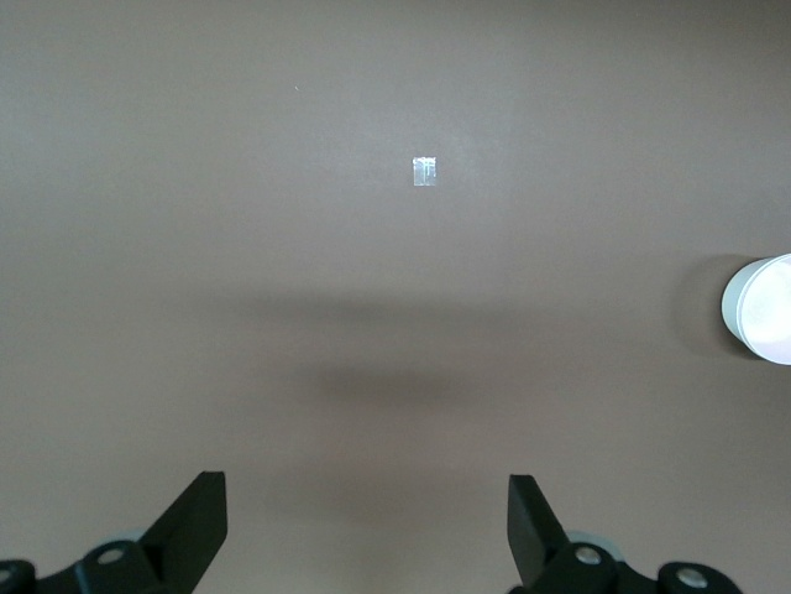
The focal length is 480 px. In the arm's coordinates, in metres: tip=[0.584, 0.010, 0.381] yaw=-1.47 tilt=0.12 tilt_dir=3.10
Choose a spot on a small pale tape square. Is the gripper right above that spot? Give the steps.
Small pale tape square: pixel (424, 172)
Where the gripper would land: (396, 287)
Offset right in the picture ≈ 0.034 m
Offset up in the picture ≈ 0.125 m
Picture right, in the arm's axes = (cos(yaw), sin(yaw)) = (cos(-1.47), sin(-1.47)) = (0.101, -0.995)
Picture up, in the arm's axes = (-sin(yaw), cos(yaw)) = (0.995, 0.101)
Move = offset right × picture right + offset up × picture up = 0.034 × (0.101, -0.995) + 0.125 × (0.995, 0.101) = (0.128, -0.021) m
Target = tip + move = (0.584, 0.010) + (0.128, -0.021) = (0.712, -0.011) m
Length of the move = √(0.128² + (-0.021)²) = 0.130 m
Lined up (within 0.02 m)? 0.130 ≥ 0.02, so no
